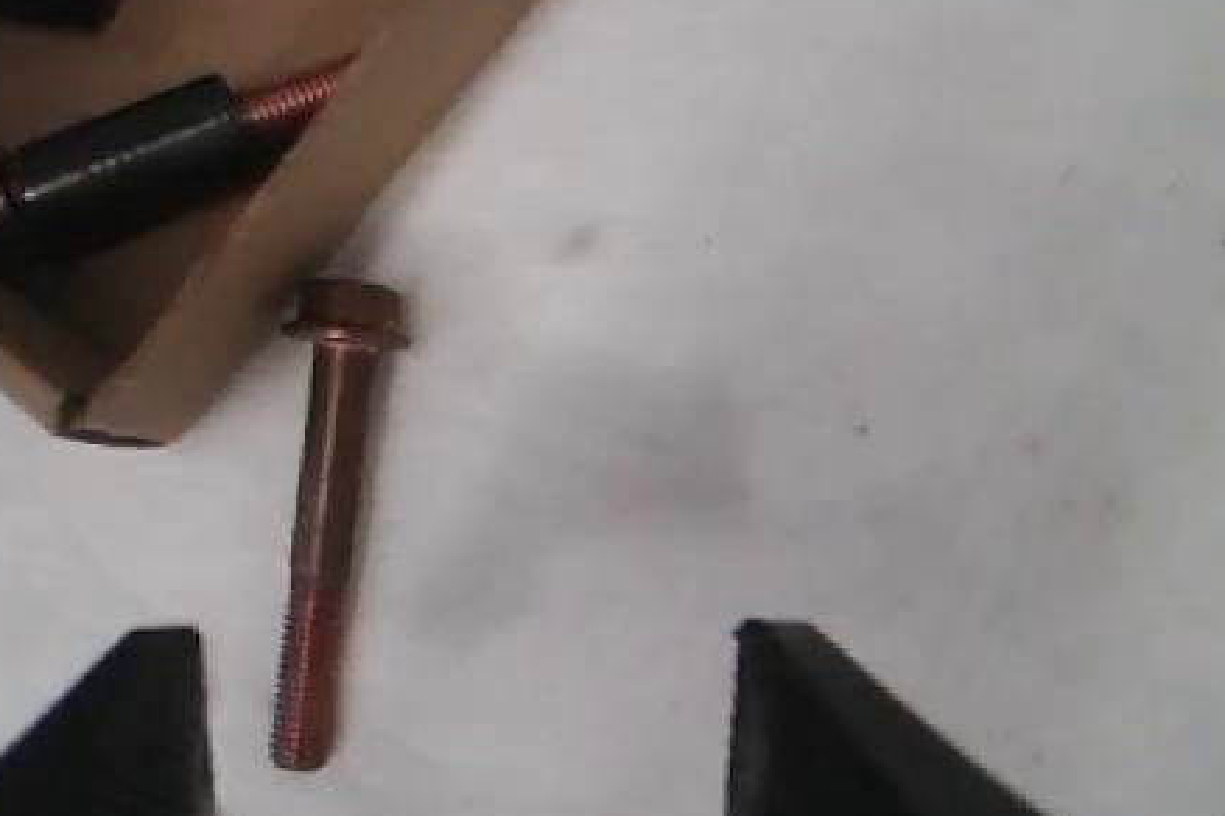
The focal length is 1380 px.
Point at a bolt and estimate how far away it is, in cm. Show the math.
Location: (325, 540)
Opposite edges: (332, 751), (348, 280)
Apparent span = √((348 - 332)² + (751 - 280)²) = 471 px
Actual span ≈ 7.4 cm
Distance from the camera = focal length × actual span / apparent span = 1380 × 7.4 / 471 = 21.7 cm
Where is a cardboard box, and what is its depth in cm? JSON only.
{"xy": [255, 269], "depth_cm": 20.0}
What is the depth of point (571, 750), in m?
0.21
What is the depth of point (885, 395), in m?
0.22
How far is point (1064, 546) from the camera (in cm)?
21.4
